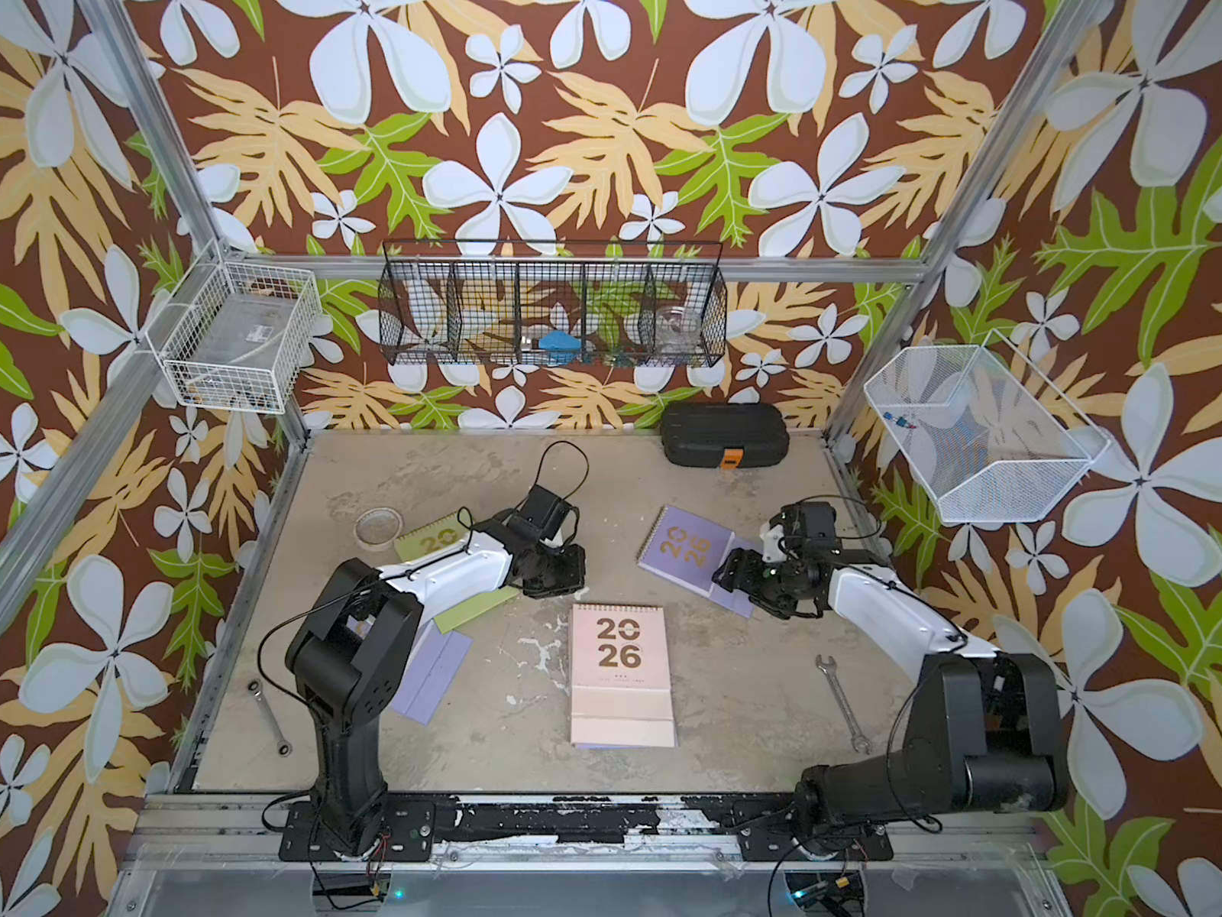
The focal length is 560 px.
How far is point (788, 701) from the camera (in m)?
0.873
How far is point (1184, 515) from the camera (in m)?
0.572
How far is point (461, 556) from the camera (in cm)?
62.2
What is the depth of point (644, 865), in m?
0.744
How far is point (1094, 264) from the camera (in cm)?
67.9
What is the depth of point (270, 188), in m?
0.868
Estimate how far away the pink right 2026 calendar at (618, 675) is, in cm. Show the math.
True size ≈ 22.1 cm
Edge pixels: (613, 601), (624, 749)
Apparent size = √((624 - 613)² + (749 - 601)²) = 148 px
Depth = focal length × true size / apparent size = 560 × 22.1 / 148 = 83.6 cm
